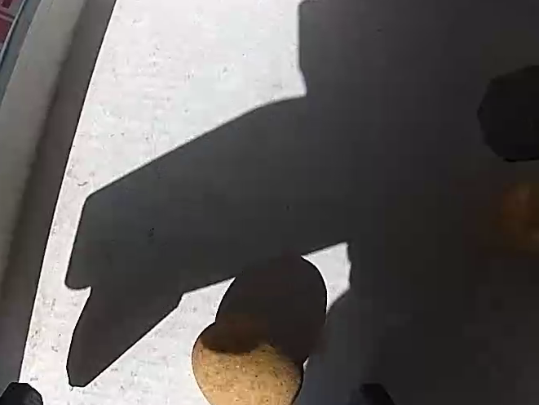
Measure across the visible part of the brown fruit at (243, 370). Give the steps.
Physical size ≈ 2.1 cm
Endpoints: (209, 402), (272, 344)
Size in pixels = sqrt((272 - 209)^2 + (402 - 344)^2) = 86 px
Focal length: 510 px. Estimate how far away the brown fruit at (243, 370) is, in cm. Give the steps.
Distance = focal length * physical size / size in pixels = 510 * 2.1 / 86 = 12.5 cm
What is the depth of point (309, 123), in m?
0.143
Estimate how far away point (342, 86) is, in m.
0.145
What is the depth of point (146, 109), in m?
0.149
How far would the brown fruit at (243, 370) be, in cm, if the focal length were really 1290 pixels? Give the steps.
Distance = focal length * physical size / size in pixels = 1290 * 2.1 / 86 = 31.5 cm
